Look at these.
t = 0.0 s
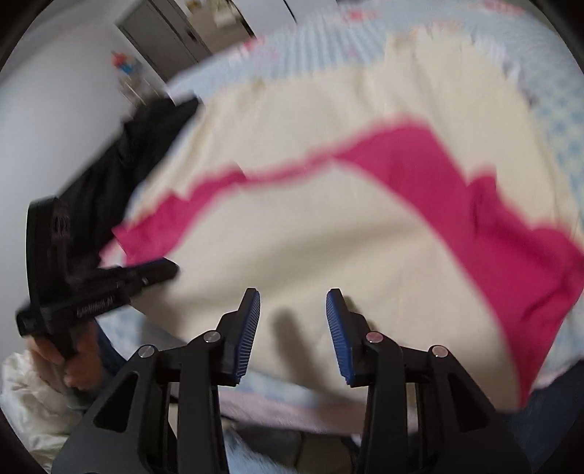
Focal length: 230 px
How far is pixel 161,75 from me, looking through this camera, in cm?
210.9
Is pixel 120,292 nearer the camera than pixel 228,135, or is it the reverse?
pixel 120,292
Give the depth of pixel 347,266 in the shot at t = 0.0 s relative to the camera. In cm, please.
15.0
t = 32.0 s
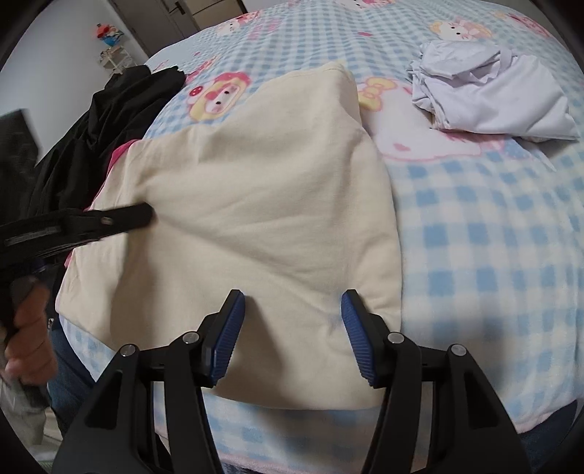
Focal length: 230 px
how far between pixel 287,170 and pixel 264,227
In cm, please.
3.8
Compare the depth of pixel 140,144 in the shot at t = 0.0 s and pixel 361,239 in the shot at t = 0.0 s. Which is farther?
pixel 140,144 in the shot at t = 0.0 s
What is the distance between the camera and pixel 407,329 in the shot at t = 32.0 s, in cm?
10.1
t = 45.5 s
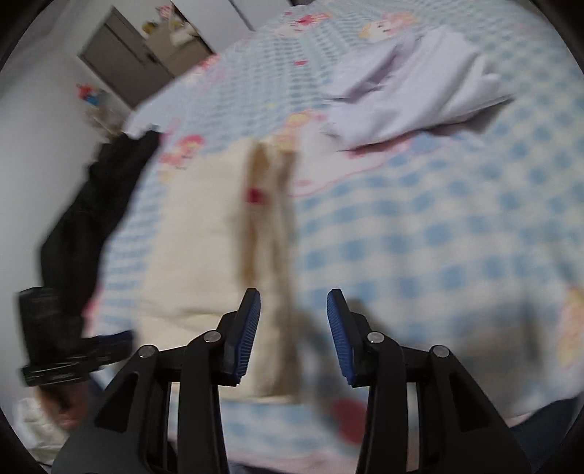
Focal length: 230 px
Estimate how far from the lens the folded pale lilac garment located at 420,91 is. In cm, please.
15.2
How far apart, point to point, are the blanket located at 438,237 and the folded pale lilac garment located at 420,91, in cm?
14.7
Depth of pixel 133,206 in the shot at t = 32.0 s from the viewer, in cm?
13.9
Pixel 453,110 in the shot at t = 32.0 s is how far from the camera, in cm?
13.7
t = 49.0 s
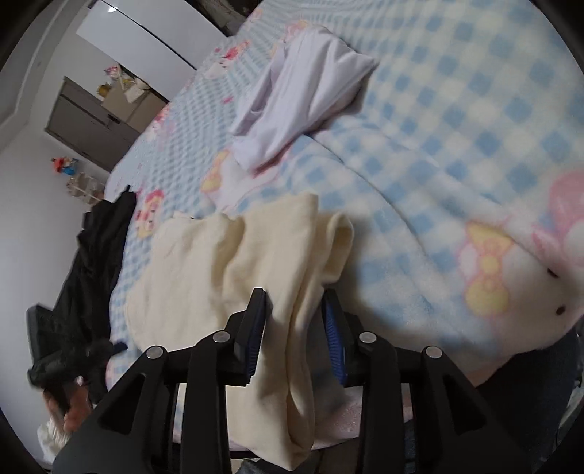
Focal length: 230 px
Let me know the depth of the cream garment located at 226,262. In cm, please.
14.4
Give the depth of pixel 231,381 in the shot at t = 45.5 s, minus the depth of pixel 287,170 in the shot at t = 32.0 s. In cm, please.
-6.8
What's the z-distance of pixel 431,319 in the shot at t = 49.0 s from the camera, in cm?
9.6
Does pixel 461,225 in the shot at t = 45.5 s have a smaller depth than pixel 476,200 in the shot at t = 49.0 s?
no
